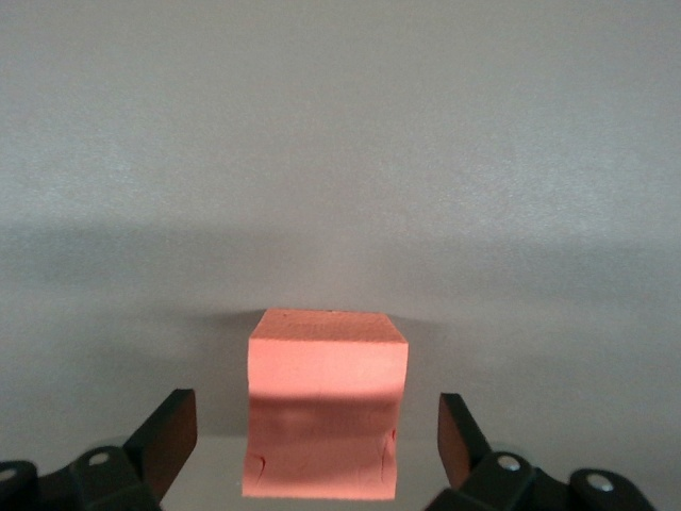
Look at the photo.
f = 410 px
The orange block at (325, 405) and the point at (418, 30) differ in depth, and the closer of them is the orange block at (325, 405).
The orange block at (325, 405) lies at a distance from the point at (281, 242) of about 8.5 cm.
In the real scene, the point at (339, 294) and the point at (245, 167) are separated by 7.7 cm, point to point.
